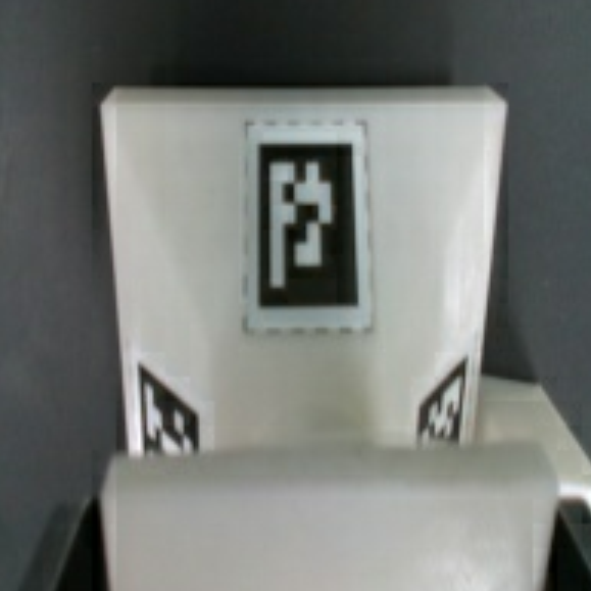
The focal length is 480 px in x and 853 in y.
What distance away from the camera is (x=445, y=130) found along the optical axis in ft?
0.37

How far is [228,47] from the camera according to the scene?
0.12 meters

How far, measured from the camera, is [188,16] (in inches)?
4.53

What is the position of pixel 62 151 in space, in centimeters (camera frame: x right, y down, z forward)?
(-5.8, -2.0, 12.0)

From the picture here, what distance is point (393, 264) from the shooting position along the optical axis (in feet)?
0.36

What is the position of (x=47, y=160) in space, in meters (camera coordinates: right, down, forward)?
(-0.062, -0.019, 0.120)

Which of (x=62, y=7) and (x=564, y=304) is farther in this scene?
(x=564, y=304)

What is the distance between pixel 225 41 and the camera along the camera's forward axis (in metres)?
0.12

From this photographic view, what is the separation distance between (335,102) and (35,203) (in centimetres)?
7.7

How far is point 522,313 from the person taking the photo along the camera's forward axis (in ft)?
0.44

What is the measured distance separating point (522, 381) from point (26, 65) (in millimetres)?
138

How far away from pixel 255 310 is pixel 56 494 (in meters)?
0.07

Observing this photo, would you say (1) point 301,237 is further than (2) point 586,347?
No

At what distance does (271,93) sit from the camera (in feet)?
0.37

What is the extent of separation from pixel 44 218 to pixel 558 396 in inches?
5.61

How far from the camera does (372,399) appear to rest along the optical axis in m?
0.11

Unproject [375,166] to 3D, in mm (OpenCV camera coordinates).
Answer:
(18, -16, 109)

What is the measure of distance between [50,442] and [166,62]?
0.07 metres

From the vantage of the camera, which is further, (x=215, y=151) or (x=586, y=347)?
(x=586, y=347)

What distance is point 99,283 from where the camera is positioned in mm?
127
